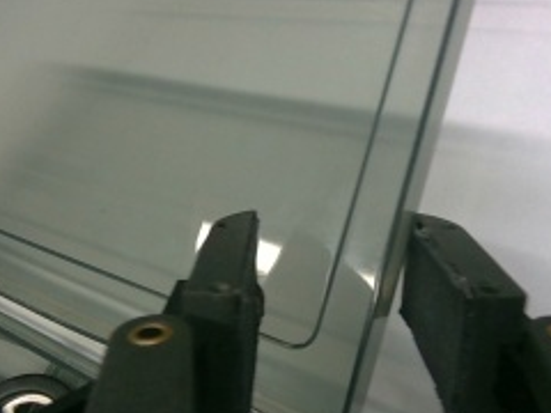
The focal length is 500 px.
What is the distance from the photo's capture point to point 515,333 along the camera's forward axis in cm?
7.0

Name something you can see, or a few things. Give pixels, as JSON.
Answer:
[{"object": "lid", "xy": [148, 88]}]

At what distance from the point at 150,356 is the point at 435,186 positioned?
0.364 ft

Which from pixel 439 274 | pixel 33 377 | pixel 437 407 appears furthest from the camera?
pixel 33 377

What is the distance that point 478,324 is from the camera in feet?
0.231

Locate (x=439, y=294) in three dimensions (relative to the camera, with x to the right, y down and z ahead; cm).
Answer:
(2.7, 1.4, 8.0)

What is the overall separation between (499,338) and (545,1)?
0.152m

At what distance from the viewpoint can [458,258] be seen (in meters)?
0.082

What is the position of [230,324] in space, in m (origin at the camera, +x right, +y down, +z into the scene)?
(-0.006, 0.017, 0.070)

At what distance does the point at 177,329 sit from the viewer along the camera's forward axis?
69mm

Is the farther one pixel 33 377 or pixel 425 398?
pixel 33 377

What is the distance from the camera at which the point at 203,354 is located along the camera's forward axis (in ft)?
0.233

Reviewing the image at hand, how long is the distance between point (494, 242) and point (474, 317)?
0.073 metres

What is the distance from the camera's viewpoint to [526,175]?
14.2 centimetres

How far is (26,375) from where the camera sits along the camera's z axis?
14.7cm

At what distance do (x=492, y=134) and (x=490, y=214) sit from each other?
0.029 m

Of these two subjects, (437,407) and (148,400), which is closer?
(148,400)

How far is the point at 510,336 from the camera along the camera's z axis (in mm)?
70
